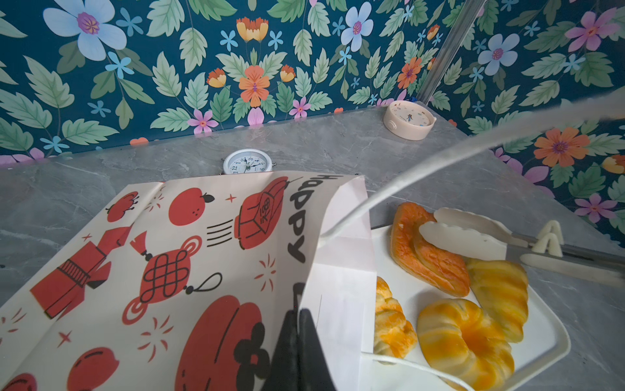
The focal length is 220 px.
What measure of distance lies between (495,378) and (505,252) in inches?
4.76

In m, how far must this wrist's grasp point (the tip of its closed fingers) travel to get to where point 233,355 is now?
0.036

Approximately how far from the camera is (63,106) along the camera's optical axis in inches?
14.39

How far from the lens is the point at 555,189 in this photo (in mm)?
542

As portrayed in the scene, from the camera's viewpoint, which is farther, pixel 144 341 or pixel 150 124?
pixel 150 124

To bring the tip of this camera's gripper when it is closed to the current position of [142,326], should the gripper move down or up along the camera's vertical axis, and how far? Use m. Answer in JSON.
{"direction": "down", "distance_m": 0.025}

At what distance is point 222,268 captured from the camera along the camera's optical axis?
5.47 inches

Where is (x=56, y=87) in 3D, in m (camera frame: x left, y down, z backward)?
(0.389, -0.166, -0.347)

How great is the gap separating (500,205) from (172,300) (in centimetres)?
60.6

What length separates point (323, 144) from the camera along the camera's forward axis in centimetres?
50.9

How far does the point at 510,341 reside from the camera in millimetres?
263

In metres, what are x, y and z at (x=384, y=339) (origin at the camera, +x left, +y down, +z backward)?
(-0.093, 0.143, -0.237)

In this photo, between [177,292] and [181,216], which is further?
[181,216]

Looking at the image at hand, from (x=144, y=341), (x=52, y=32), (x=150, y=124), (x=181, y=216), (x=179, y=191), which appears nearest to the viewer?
(x=144, y=341)

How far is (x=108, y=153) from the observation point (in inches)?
15.93

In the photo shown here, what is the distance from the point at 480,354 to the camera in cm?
23.9

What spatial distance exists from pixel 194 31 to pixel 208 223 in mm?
374

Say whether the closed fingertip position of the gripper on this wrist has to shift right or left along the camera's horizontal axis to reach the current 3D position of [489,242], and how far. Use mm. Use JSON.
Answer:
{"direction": "right", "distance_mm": 212}

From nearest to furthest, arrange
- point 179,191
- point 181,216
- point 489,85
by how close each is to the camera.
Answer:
point 181,216 < point 179,191 < point 489,85

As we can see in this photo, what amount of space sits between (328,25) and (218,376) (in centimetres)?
57.6

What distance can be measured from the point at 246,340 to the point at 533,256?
11.58 inches

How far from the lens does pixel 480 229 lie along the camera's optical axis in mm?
262

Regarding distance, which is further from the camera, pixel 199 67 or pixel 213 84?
pixel 213 84

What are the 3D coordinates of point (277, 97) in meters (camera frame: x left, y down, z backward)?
(0.055, -0.229, -0.529)

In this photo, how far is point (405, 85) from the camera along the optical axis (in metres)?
0.699

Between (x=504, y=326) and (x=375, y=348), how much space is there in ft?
0.576

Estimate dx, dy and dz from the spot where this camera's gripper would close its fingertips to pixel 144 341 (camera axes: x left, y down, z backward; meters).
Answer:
(0.093, 0.030, -0.037)
